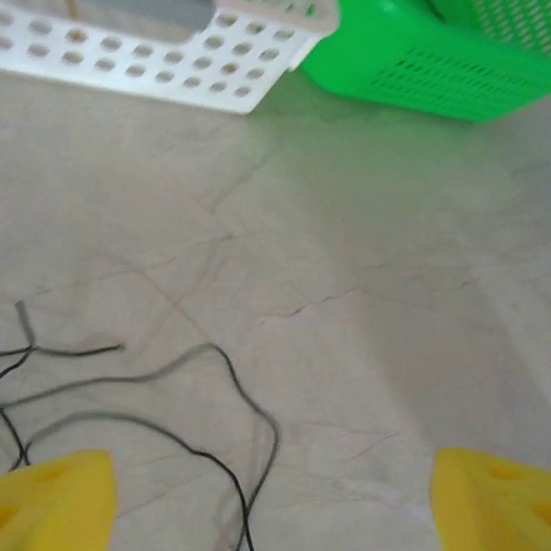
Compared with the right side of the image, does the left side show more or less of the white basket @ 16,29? More
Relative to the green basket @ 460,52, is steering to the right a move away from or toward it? Toward
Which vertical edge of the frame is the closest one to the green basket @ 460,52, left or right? Right
